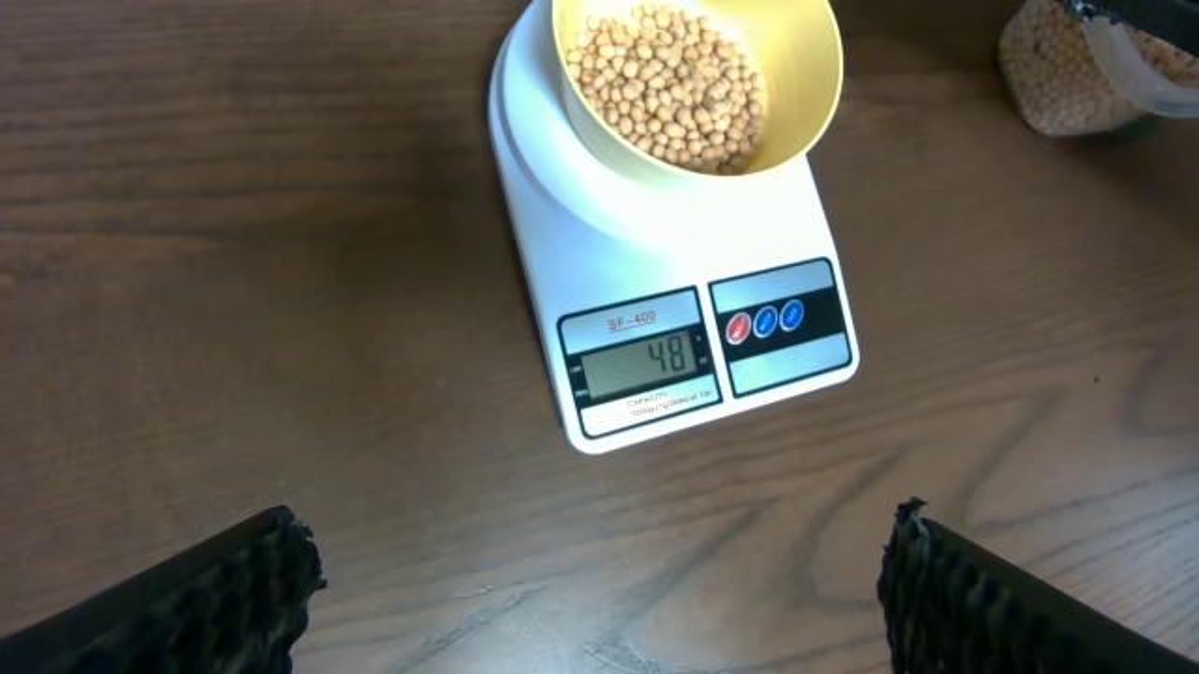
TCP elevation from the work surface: 180 mm
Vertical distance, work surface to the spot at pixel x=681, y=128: 44 mm
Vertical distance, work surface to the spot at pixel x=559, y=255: 23 mm
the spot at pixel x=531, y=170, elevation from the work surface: 31 mm
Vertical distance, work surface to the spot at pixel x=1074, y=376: 0 mm
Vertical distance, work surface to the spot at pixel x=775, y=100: 48 mm
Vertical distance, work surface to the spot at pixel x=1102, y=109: 43 mm
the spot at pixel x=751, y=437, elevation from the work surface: 0 mm
